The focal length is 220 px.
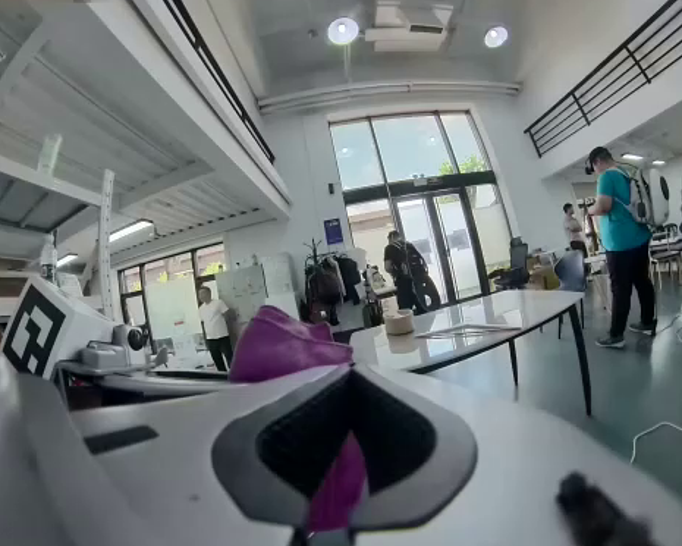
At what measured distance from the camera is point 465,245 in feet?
14.06

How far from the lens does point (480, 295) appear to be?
4216 millimetres

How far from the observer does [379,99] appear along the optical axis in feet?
13.21

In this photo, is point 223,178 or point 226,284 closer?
point 223,178

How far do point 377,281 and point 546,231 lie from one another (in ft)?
13.48

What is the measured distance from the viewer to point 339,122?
4418 mm

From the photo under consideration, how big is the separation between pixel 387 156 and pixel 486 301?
4137 millimetres

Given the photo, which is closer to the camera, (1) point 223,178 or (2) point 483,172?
(1) point 223,178

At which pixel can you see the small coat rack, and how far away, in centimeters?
(323, 276), 324.2 centimeters

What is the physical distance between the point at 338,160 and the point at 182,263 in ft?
13.43

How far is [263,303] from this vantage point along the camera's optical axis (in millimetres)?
3589

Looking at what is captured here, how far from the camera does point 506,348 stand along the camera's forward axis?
2064 mm

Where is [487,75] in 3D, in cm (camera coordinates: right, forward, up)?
(369.6, 371.0, 497.5)

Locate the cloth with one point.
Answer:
(338,482)

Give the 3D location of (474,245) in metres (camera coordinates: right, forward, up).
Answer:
(2.835, 4.240, 0.550)

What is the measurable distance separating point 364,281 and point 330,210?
147.4 centimetres

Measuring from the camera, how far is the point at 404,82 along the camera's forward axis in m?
3.63

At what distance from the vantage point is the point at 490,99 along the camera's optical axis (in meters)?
4.03

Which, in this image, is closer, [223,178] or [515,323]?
[515,323]
